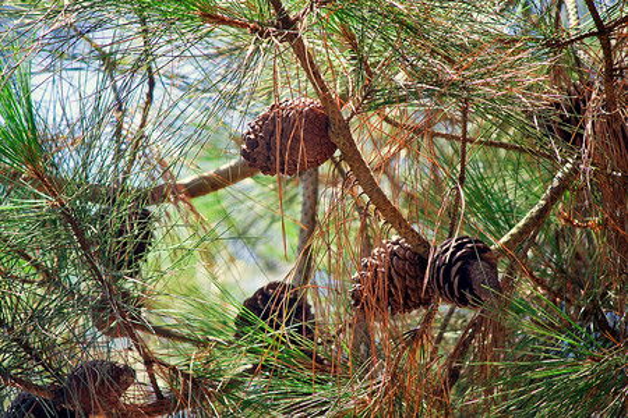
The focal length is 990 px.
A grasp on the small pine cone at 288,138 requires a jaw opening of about 6 cm.
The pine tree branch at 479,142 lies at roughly 106 cm from the camera.
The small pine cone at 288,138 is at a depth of 87 cm.
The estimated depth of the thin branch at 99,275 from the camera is 90 cm.
